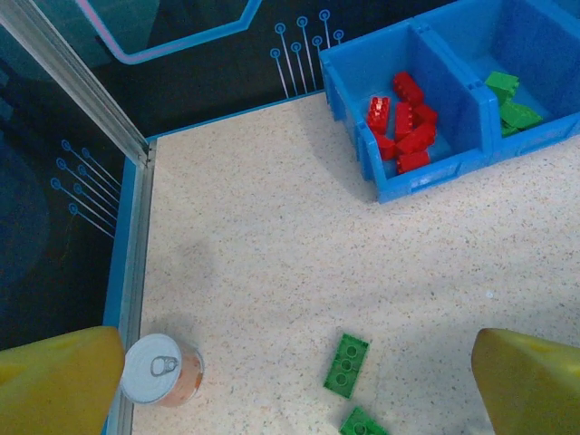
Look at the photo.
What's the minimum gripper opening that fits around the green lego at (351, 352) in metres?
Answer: roughly 0.030 meters
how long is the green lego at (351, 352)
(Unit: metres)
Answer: roughly 0.061 meters
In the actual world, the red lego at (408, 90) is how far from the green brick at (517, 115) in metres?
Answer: roughly 0.161 meters
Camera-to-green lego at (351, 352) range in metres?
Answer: roughly 0.400 meters
